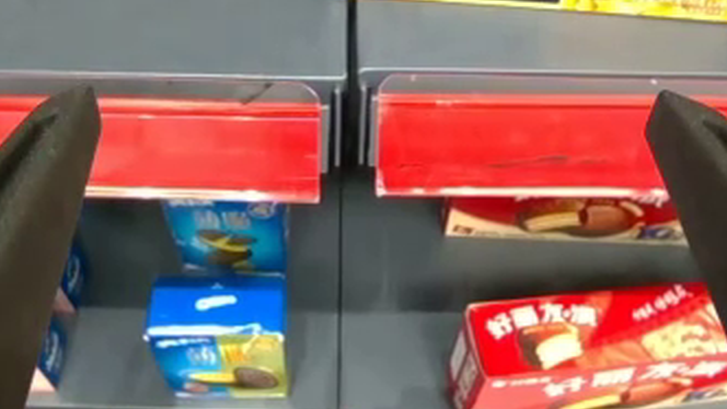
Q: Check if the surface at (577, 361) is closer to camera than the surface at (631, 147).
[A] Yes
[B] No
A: [B] No
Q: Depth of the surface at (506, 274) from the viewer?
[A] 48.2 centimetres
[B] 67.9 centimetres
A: [B] 67.9 centimetres
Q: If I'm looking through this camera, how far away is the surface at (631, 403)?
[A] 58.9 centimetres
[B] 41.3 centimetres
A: [A] 58.9 centimetres
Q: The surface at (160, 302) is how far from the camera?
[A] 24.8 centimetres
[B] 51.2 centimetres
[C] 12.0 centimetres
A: [B] 51.2 centimetres
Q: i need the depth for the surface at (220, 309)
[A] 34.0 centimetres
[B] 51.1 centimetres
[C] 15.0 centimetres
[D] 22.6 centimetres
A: [B] 51.1 centimetres
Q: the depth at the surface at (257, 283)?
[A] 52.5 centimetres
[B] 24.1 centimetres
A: [A] 52.5 centimetres
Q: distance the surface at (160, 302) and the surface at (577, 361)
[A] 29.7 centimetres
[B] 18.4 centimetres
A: [A] 29.7 centimetres
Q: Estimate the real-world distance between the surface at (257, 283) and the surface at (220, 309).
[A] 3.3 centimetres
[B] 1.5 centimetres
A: [A] 3.3 centimetres
